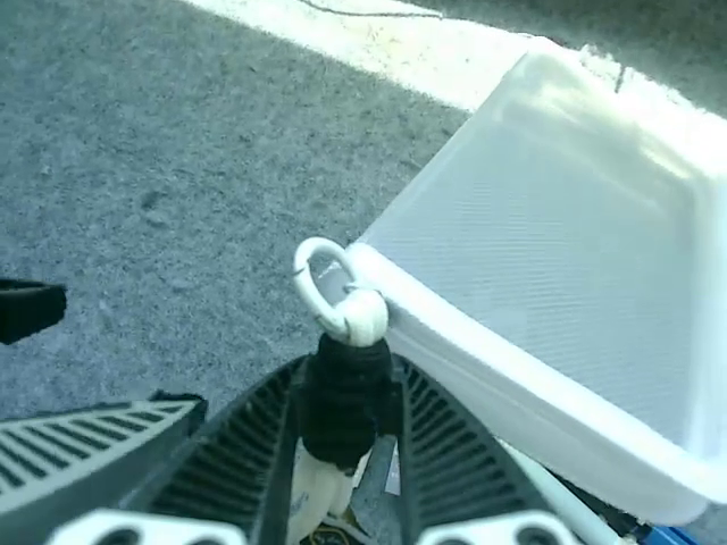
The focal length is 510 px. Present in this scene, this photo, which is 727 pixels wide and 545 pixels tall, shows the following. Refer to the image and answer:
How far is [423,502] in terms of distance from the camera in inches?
3.23

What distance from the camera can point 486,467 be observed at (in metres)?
0.090

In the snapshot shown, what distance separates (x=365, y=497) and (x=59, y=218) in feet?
0.820

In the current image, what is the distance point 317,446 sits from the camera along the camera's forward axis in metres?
0.119

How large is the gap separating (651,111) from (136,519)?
1.029 feet

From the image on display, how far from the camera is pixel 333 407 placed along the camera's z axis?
0.114 meters

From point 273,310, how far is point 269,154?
0.100m

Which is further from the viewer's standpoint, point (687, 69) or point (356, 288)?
point (687, 69)

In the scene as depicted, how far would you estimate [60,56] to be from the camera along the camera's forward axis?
0.371 m

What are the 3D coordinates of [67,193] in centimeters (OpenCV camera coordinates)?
(-19.6, -5.0, 32.6)

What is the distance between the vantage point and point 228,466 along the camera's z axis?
0.089 metres

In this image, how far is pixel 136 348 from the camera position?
0.282 meters

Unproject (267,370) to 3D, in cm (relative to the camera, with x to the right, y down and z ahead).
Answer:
(-5.7, 5.1, 26.7)

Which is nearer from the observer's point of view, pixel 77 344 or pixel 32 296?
pixel 32 296

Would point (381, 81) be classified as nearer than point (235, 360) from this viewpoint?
No

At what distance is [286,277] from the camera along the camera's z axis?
11.18 inches

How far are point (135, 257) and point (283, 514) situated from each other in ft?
0.823

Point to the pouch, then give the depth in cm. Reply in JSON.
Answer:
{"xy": [347, 316], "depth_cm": 11.1}
